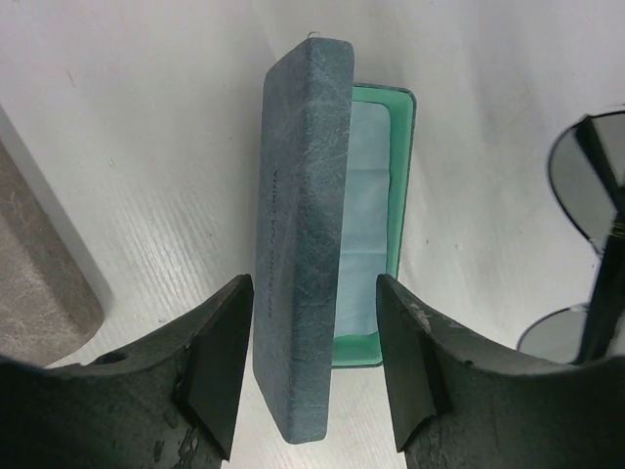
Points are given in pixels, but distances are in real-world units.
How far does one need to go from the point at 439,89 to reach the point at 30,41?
213mm

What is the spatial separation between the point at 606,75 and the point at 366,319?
0.716 ft

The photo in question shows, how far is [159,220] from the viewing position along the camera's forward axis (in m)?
0.207

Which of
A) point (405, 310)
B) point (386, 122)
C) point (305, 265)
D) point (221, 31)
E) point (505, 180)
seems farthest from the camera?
point (505, 180)

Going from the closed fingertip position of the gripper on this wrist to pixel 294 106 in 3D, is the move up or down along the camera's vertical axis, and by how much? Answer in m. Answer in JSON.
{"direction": "up", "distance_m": 0.066}

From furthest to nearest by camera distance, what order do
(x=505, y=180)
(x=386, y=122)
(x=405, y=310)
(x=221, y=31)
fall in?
(x=505, y=180)
(x=386, y=122)
(x=221, y=31)
(x=405, y=310)

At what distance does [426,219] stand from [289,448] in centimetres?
17.3

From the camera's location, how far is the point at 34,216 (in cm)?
18.4

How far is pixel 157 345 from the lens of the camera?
81mm

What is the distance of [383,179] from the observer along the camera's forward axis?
0.225 m

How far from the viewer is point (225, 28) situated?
0.642 feet

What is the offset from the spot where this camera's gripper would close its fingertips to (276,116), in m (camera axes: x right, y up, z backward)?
(-0.015, 0.068, -0.011)

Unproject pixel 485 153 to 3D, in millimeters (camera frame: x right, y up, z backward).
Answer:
(103, 49, -235)

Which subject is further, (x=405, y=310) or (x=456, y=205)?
(x=456, y=205)

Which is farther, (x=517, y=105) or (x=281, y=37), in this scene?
(x=517, y=105)

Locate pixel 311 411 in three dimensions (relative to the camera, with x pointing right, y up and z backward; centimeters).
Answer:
(-0.3, -7.2, -15.3)

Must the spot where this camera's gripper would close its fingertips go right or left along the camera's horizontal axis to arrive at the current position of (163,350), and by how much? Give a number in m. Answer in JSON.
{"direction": "left", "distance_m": 0.030}

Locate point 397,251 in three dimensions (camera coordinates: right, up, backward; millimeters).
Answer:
(48, -11, -232)

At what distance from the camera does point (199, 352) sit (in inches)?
3.14

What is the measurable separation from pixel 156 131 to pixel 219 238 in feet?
0.215

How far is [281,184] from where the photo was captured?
0.507 feet

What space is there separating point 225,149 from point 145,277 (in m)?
0.083

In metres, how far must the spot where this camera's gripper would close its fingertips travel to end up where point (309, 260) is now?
0.013

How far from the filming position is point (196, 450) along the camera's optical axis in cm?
7.8

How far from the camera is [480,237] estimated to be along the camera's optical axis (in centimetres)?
24.5

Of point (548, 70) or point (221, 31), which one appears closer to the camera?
point (221, 31)

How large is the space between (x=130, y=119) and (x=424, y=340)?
0.184m
